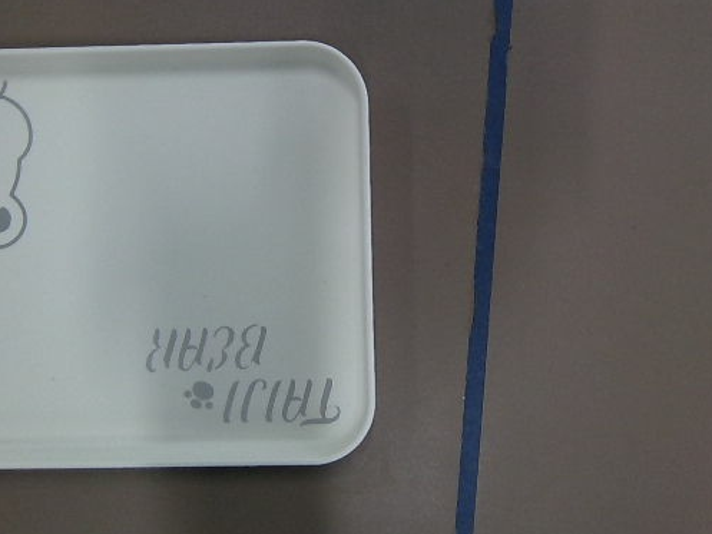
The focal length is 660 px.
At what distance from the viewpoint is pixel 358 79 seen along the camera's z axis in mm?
345

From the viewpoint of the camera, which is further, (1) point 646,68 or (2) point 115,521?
(2) point 115,521

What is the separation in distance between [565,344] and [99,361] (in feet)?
0.829

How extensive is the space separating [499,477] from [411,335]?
9.1 centimetres

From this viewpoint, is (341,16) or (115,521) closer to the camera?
(341,16)

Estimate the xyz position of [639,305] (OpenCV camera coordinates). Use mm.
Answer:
(153, 21, 351)

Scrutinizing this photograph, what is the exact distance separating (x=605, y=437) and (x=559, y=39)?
0.710 ft

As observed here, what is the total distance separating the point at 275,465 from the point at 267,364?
0.056 meters

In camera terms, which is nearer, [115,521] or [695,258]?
[695,258]

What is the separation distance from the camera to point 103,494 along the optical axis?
37.4 centimetres

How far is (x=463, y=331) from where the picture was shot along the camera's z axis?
35.8 centimetres

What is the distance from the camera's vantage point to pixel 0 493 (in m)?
0.377

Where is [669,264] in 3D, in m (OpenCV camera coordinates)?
(0.169, -0.001, 0.349)

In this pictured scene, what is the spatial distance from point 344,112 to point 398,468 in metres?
0.195

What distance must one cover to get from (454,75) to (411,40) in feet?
0.096

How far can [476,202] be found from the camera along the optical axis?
0.353 metres

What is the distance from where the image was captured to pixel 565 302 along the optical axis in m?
0.354

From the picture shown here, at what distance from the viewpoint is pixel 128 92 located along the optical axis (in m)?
0.358

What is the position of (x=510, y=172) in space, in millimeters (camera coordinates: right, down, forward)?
(83, -51, 351)

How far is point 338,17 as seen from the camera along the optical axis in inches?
13.80

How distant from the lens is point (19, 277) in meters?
0.369
